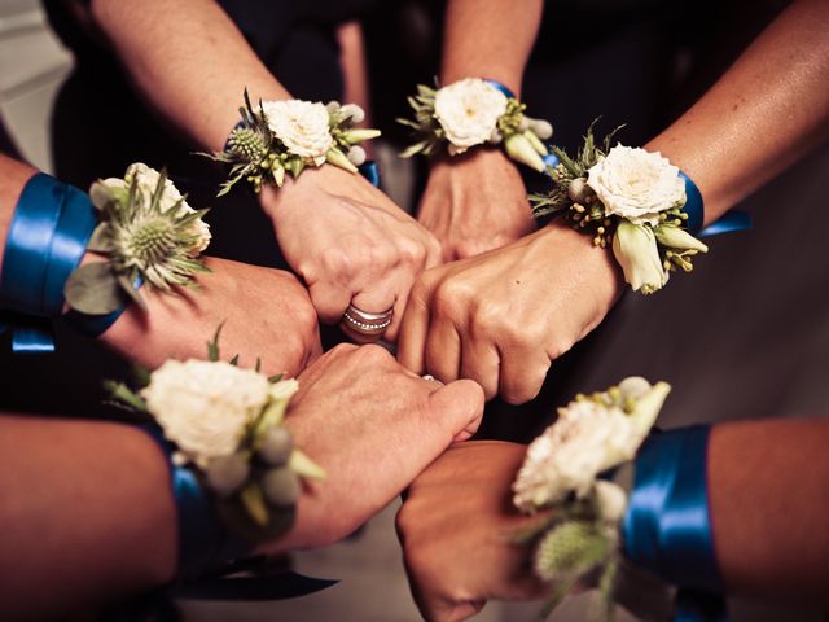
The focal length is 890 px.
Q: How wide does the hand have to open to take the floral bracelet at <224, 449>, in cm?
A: The floral bracelet at <224, 449> has a width of 6.9 centimetres.
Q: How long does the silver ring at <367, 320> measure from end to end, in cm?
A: The actual length of the silver ring at <367, 320> is close to 2.4 centimetres.
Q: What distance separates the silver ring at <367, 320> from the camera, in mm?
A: The range from the camera to the silver ring at <367, 320> is 437 millimetres.
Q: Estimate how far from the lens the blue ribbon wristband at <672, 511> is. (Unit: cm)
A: From where the picture was taken, the blue ribbon wristband at <672, 511> is about 30.1 centimetres away.
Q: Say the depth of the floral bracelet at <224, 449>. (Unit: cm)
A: The floral bracelet at <224, 449> has a depth from the camera of 30.9 centimetres.
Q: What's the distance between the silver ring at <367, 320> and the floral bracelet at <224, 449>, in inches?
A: The Euclidean distance from the silver ring at <367, 320> to the floral bracelet at <224, 449> measures 5.6 inches.
